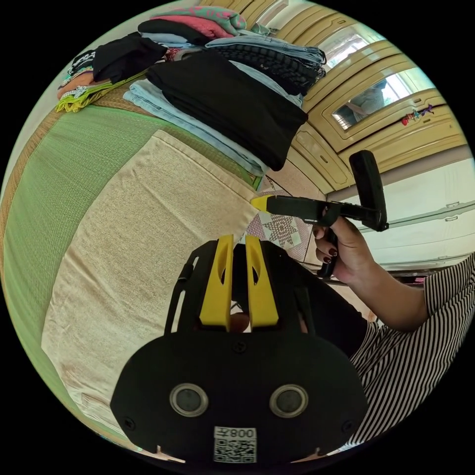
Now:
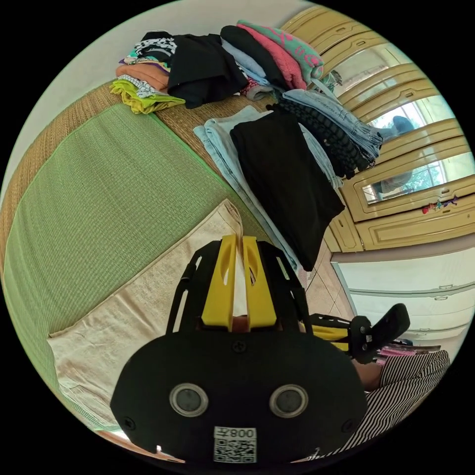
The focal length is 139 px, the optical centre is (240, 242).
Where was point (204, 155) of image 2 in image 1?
[135, 108]
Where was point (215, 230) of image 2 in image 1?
[148, 154]
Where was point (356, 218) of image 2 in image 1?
[338, 148]
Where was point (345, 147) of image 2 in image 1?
[284, 63]
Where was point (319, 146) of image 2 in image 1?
[259, 72]
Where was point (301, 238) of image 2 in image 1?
[250, 129]
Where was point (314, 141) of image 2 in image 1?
[251, 69]
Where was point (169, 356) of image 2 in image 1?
on the gripper
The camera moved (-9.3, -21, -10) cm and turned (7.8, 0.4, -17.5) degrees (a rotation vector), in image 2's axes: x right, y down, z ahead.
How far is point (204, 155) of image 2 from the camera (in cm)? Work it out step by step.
Match in image 1: (135, 108)
Lens distortion: too large to triangulate
Estimated depth ≈ 40.4 cm
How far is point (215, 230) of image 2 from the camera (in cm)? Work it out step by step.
Match in image 1: (148, 154)
Lens distortion: too large to triangulate
Estimated depth ≈ 39.3 cm
